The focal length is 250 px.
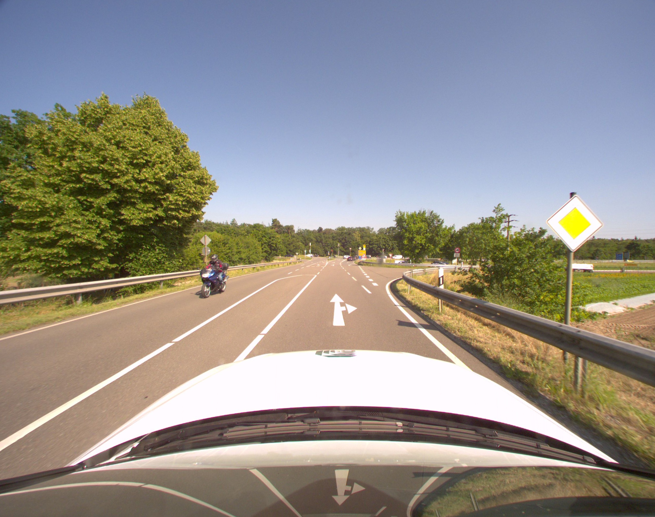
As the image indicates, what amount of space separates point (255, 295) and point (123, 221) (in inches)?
301

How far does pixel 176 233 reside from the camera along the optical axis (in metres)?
17.4

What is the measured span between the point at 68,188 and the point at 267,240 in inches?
2152

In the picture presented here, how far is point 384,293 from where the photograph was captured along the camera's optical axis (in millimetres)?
10809

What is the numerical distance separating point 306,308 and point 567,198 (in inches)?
244

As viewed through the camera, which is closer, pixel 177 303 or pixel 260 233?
pixel 177 303

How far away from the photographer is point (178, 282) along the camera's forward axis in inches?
597

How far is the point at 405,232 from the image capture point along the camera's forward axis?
3984 cm

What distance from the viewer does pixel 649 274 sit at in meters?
49.6

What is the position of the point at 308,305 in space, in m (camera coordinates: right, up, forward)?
(-0.75, -1.54, 7.91)

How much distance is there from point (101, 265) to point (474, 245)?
17654mm

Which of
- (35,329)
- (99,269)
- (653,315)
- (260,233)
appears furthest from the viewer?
(260,233)

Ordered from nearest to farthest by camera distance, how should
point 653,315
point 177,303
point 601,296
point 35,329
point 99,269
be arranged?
point 35,329
point 177,303
point 99,269
point 653,315
point 601,296

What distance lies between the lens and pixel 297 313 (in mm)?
6825

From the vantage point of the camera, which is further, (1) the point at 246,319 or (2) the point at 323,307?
(2) the point at 323,307

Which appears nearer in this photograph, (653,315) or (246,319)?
(246,319)

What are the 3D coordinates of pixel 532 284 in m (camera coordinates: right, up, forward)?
(7.54, -1.03, 9.23)

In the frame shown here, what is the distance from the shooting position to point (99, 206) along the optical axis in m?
10.9

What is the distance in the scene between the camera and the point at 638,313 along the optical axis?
20191 millimetres

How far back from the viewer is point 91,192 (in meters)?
11.2

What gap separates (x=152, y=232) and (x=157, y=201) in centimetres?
177

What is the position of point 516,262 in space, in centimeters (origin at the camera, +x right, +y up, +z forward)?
(760, -23, 1011)

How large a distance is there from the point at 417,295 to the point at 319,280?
7.72 m
